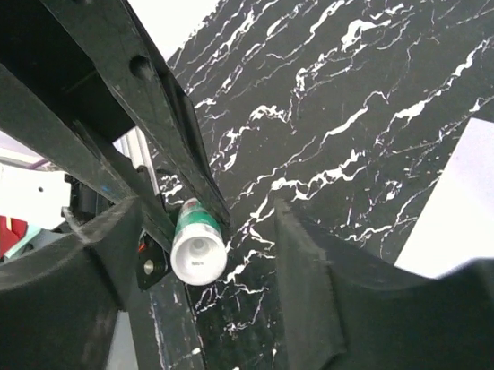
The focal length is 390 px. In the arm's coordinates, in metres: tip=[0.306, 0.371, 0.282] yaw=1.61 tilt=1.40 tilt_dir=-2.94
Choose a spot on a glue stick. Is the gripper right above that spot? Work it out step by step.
Glue stick: pixel (197, 255)
Spot straight below the gripper: (424, 280)
Offset right in the picture ≈ -0.006 m
Offset up in the picture ≈ -0.018 m, ignoring height (the point only appears above the landing spot because of the viewpoint)
Picture right, in the arm's axes = (cos(yaw), sin(yaw)) = (cos(1.61), sin(1.61)) = (-0.039, 0.999)
Picture up, in the arm's axes = (-sin(yaw), cos(yaw)) = (-0.999, -0.039)
Move = offset right × picture right + offset up × picture up = -0.006 × (-0.039, 0.999) + (-0.018) × (-0.999, -0.039) = (0.018, -0.005) m
Goal = tip + move = (0.306, 0.371) + (0.018, -0.005) = (0.324, 0.366) m
Distance to move = √(0.018² + (-0.005)²) = 0.019 m
Lined up (within 0.02 m)? 0.019 < 0.02, so yes
